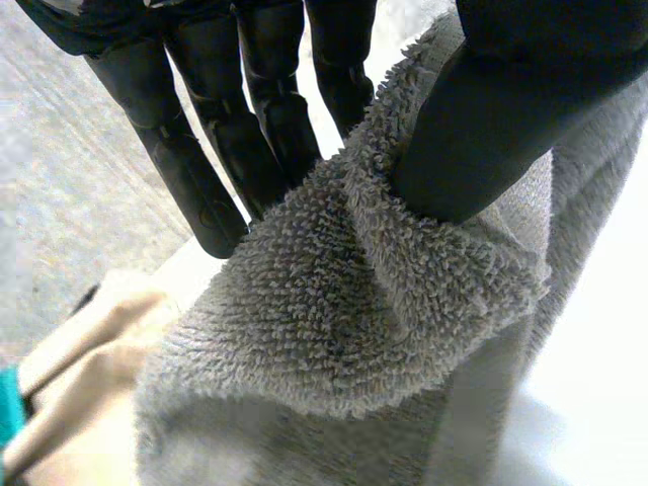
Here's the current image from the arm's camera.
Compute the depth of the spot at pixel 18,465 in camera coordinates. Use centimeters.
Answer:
25.2
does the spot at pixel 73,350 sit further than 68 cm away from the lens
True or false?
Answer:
false
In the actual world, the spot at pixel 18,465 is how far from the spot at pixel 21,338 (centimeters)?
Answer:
39.0
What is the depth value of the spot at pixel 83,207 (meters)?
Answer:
0.587
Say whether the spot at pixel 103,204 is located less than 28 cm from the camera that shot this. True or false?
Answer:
false
